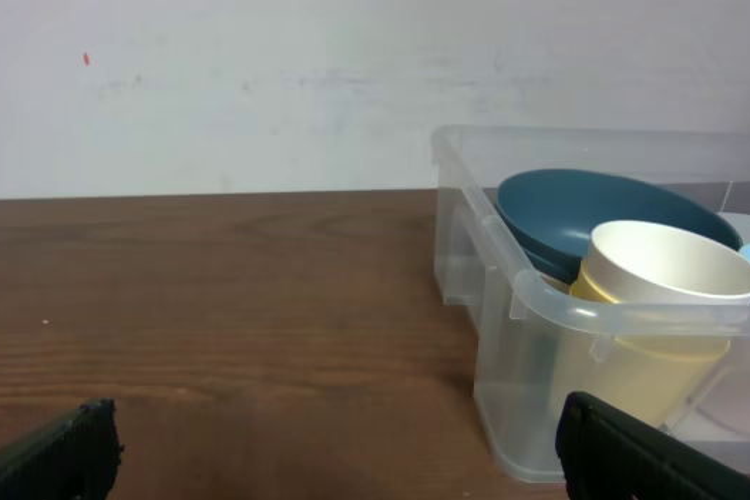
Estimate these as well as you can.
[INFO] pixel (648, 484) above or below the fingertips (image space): Below
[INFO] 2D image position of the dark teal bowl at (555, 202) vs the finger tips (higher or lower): Higher
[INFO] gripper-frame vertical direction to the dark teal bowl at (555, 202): Down
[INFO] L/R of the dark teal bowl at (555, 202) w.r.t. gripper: Right
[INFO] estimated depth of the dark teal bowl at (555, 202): 40.3 centimeters
